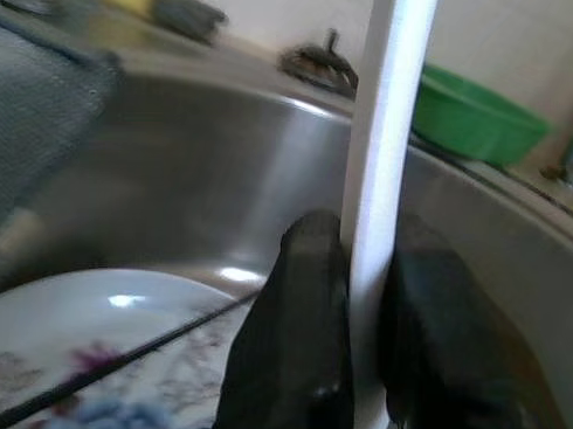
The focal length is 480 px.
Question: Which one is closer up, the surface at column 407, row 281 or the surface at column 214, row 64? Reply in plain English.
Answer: Out of the surface at column 407, row 281 and the surface at column 214, row 64, closest to the camera is the surface at column 407, row 281.

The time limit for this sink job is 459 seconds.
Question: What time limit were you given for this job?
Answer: 459 seconds

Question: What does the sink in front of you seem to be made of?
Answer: Stainless steel or similar metal

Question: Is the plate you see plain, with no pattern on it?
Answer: No, the plate has a floral pattern.

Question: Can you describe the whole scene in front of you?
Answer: You are looking into a metal sink, with dark gripper fingers around a long white object. A white plate with a floral pattern lies in the sink, and a grey cloth-like item hangs at the left. A green plastic-looking bowl and some blurry items sit along the rim near a pale wall.

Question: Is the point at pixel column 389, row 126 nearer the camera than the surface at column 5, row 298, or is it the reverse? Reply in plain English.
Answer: The point at pixel column 389, row 126 and the surface at column 5, row 298 differ in depth, and the closer of them is the point at pixel column 389, row 126.

